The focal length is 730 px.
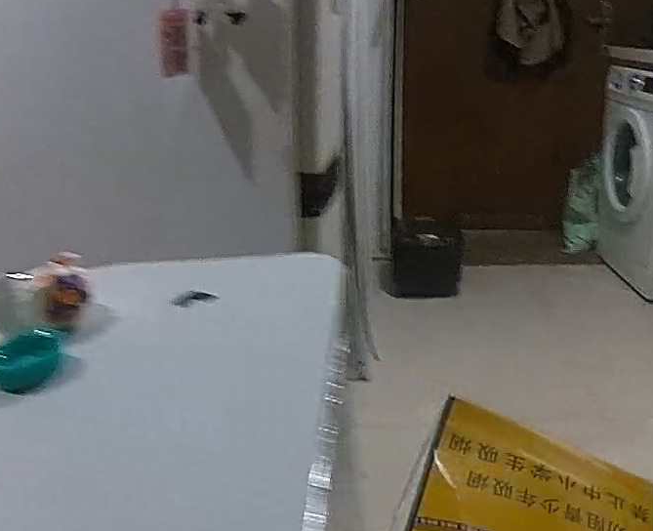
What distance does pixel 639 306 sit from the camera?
7.954 feet

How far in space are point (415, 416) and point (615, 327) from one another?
0.869 m

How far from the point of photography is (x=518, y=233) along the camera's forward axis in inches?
125.58

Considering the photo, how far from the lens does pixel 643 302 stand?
244.9 cm

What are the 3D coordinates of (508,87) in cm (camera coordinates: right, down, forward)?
(74.0, -78.7, 303.0)

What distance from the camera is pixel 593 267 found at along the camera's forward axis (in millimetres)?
2813

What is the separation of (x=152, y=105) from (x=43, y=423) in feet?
2.613

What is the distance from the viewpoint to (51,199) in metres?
1.122

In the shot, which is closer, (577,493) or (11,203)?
(577,493)

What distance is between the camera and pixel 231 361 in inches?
15.66

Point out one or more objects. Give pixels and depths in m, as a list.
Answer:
- teal round plastic cap (27, 363): 0.391 m
- pale tiled floor (552, 348): 2.107 m
- small black bin (428, 258): 2.542 m
- brown door (454, 79): 3.026 m

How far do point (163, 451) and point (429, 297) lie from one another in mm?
2287

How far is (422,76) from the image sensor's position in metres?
3.029

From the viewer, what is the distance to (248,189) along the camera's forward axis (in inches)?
43.47

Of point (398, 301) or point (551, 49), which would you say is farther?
point (551, 49)

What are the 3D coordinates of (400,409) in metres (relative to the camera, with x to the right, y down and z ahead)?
(0.187, 0.366, 1.826)

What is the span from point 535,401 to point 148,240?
1.134 metres

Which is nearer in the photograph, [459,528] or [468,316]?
[459,528]
